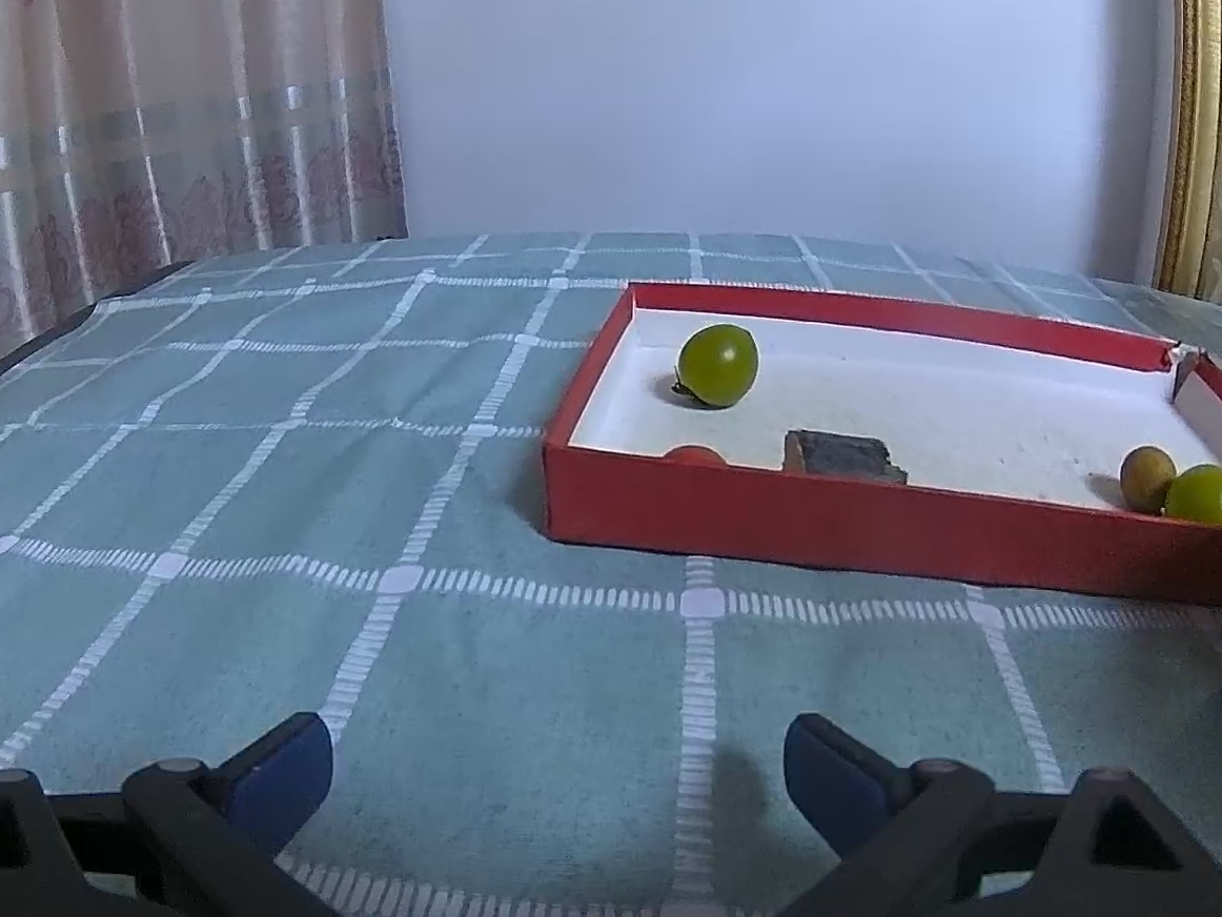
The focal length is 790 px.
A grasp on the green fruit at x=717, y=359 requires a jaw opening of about 3 centimetres.
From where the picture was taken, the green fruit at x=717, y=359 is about 30 centimetres away.
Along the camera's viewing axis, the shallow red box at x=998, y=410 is 31 centimetres out.
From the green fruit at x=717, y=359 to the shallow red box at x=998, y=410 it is 14 centimetres.
